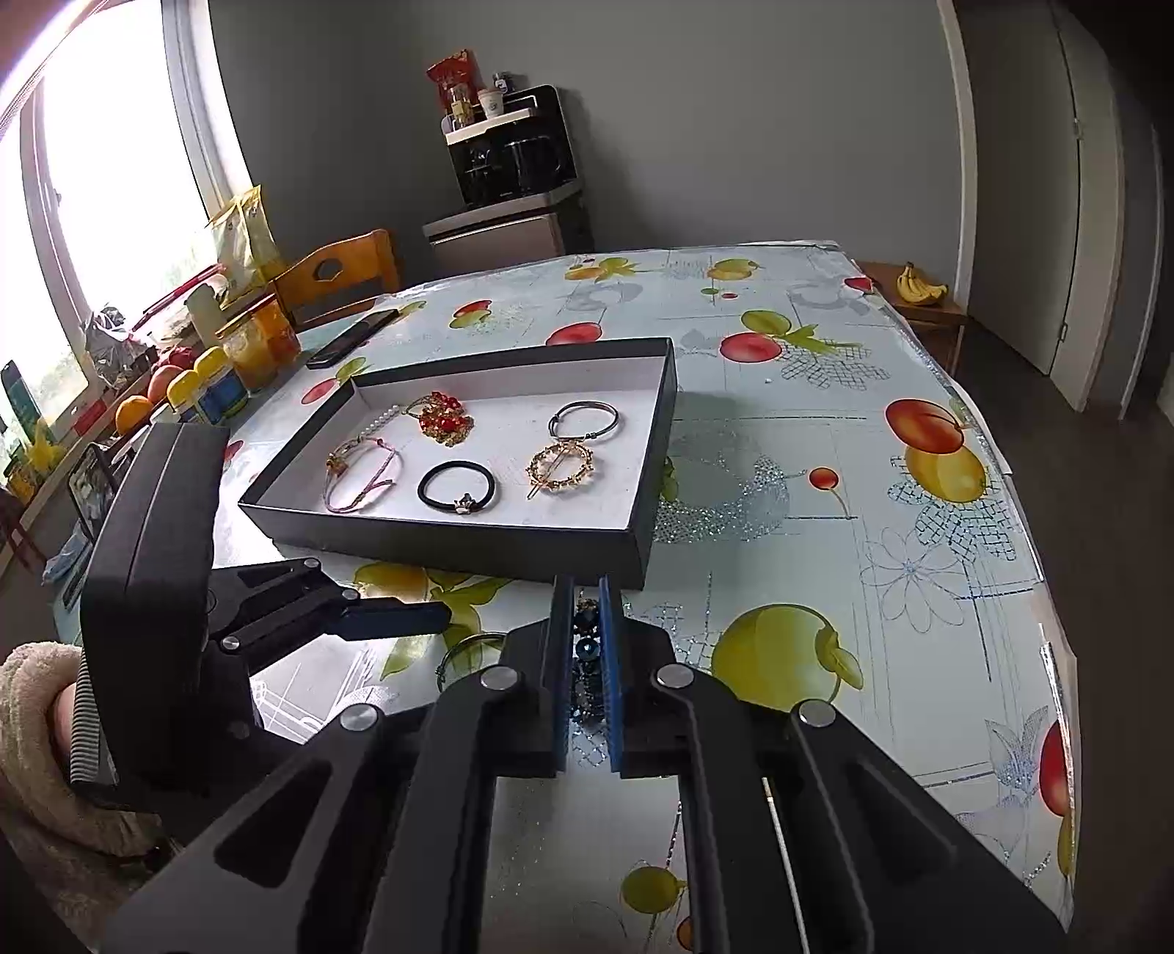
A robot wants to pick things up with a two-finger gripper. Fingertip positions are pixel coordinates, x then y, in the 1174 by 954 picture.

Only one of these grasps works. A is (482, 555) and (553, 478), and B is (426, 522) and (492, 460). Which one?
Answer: B

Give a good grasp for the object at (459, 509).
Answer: [[424, 523], [491, 458]]

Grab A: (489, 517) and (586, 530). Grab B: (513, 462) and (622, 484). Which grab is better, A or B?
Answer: B

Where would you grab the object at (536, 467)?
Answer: [[525, 462], [613, 472]]

